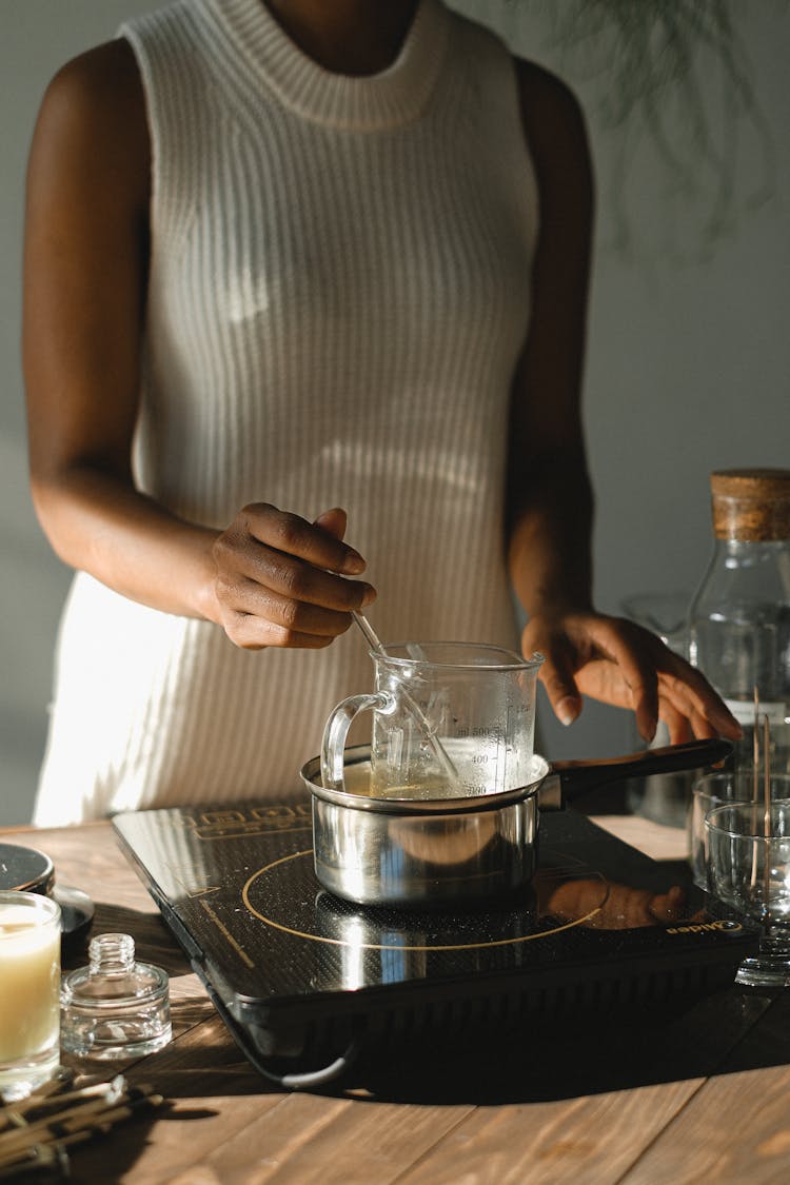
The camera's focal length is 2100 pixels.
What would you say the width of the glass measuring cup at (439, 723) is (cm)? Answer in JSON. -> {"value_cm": 14}
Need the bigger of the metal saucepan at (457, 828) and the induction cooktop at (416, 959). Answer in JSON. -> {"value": "induction cooktop"}
